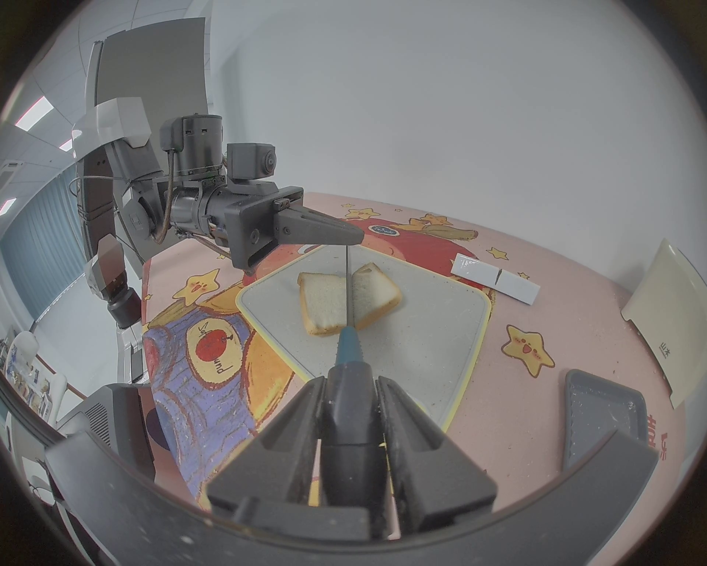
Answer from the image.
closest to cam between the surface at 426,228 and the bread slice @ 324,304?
The bread slice @ 324,304
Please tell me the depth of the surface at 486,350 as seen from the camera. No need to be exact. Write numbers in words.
Fifteen centimetres
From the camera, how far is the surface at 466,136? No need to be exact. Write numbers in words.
Thirty-one centimetres
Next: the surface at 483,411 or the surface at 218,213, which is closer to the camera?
The surface at 483,411
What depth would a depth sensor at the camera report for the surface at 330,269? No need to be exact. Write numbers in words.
Twenty-six centimetres
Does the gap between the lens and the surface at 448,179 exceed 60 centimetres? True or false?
False
